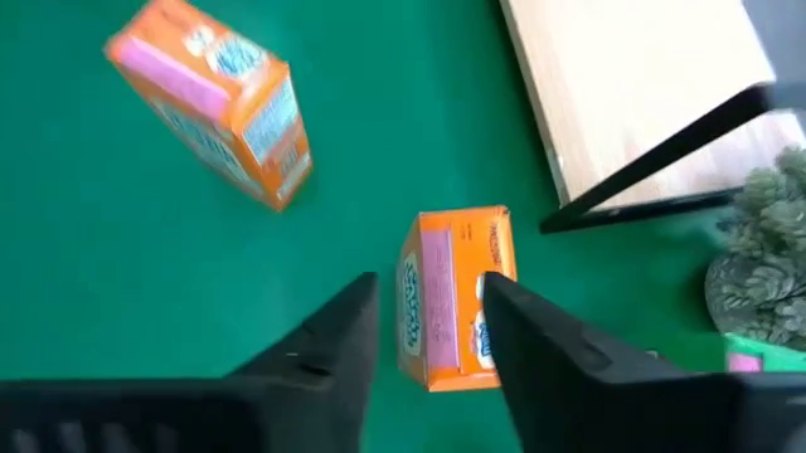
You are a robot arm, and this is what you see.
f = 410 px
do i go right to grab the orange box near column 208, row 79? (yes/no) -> No
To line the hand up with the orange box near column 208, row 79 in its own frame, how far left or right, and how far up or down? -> Left by 9.3 cm, then up by 5.2 cm.
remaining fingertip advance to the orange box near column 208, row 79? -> Roughly 9.1 cm.
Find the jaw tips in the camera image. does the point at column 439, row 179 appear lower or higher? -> Higher.
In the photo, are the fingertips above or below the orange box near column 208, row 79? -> Below.
